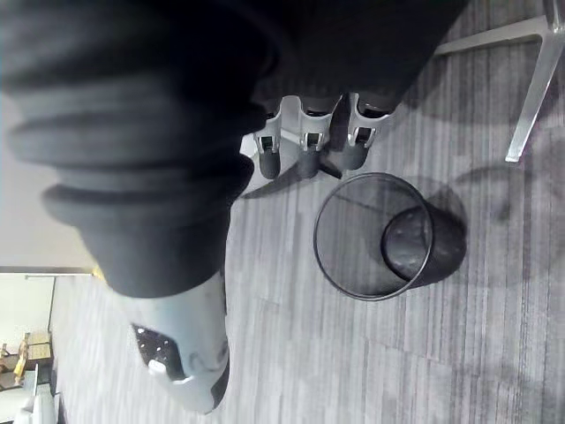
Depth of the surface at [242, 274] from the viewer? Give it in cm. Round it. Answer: 115
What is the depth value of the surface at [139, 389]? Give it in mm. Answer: 1878
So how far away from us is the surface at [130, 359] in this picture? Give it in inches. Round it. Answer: 82
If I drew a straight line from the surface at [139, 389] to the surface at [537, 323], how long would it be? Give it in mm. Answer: 2248
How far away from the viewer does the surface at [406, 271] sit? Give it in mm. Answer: 628
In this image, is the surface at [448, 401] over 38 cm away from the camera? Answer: yes
